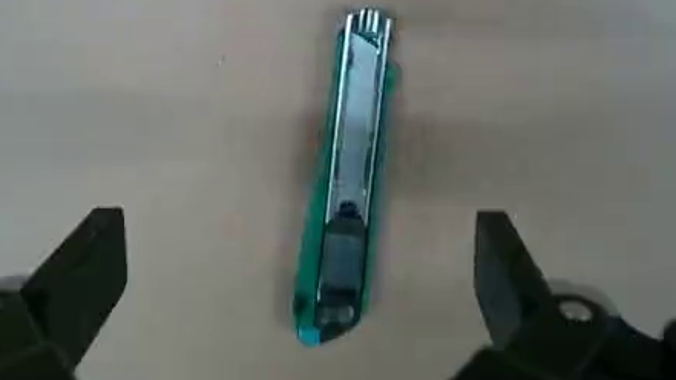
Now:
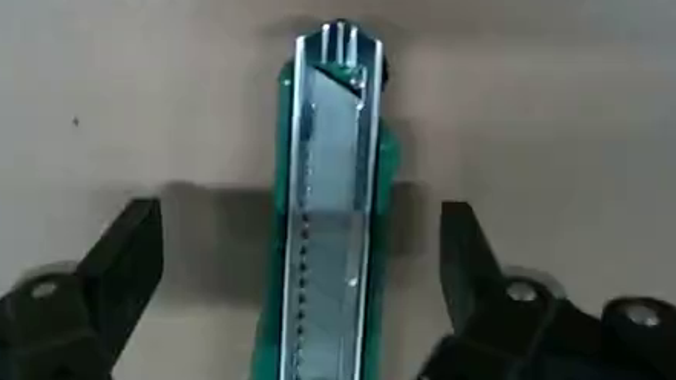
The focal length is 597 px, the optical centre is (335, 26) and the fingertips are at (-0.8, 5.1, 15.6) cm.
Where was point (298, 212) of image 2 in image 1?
[341, 121]
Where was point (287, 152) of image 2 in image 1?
[337, 83]
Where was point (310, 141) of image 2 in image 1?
[350, 76]
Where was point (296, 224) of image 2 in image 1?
[340, 130]
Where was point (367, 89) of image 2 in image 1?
[383, 43]
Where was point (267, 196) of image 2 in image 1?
[321, 113]
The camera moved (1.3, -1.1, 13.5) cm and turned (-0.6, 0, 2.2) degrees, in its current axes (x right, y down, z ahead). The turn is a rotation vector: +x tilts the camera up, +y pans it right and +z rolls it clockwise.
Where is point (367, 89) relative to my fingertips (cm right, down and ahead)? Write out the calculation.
In image 1: (383, 43)
Lens distortion: small
Without the rotation = (383, 43) rotated by (0.6, 0, -2.2) degrees = (383, 35)
Disparity in y = 35 − 89 = -54 px
Pixels from centre = 35 − 26 = 9 px
Depth = (focal length × move down − pixels from centre × move ahead) ÷ disparity = (597 × (-1.1) − 9 × 13.5) ÷ (-54) = (-656.7 − 121.5) ÷ (-54) = -778.2 ÷ (-54) = 14.4 cm
Right of the camera = (x − centre x) × depth ÷ focal length = (367 − 335) × 14.4 ÷ 597 = 0.8 cm
Down from the camera = (y − centre y) × depth ÷ focal length = (89 − 26) × 14.4 ÷ 597 = 1.5 cm
Offset = (right, down, depth) − fingertips = (0.8, 1.5, 14.4) − (-0.8, 5.1, 15.6) = (1.6, -3.6, -1.2) cm
Would the fingertips close on that exact spot? no
